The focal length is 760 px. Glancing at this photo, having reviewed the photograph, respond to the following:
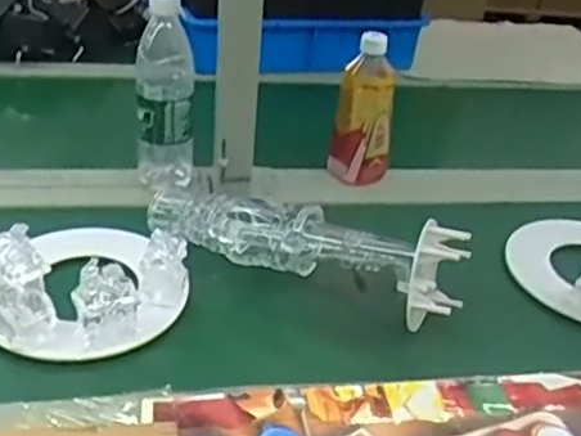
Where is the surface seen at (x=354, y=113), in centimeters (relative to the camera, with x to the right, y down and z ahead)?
(7.5, -12.3, 89.8)

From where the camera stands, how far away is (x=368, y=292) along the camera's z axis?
75.0 centimetres

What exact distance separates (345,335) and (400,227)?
21.6 cm

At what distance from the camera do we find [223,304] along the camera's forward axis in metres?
0.754

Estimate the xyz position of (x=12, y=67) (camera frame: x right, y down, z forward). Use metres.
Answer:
(-0.411, -0.222, 1.130)

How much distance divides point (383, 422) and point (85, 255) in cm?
34.7

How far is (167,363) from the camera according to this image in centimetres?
74.8

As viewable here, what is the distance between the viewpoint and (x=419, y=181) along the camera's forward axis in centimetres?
96.8

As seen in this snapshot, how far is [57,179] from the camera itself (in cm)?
89.8

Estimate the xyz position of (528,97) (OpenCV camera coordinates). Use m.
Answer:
(0.455, -0.230, 1.438)

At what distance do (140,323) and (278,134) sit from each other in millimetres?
795

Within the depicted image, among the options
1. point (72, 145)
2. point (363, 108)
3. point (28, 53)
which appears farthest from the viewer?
point (72, 145)

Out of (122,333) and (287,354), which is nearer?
(122,333)

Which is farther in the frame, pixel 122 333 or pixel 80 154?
pixel 80 154

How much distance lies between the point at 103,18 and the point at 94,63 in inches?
4.07

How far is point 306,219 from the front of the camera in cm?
74.4

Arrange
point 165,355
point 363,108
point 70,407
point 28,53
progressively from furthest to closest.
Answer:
1. point 28,53
2. point 363,108
3. point 165,355
4. point 70,407

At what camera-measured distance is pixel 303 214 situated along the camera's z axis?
0.750 meters

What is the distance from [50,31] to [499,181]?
70.3 cm

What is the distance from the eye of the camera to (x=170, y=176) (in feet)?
2.953

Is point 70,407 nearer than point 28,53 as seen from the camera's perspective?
Yes

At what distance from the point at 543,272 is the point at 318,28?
61.0cm

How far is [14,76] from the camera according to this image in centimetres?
114.7
